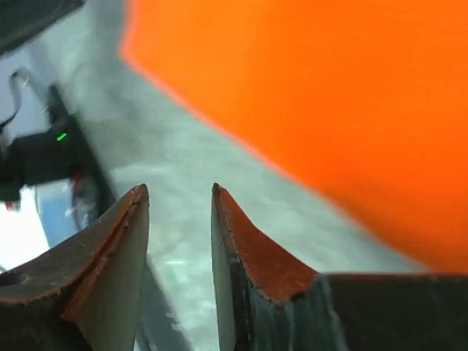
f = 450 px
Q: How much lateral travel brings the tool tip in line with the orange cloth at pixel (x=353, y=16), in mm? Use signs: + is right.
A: +52
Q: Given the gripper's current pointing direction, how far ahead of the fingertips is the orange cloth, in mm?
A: 34
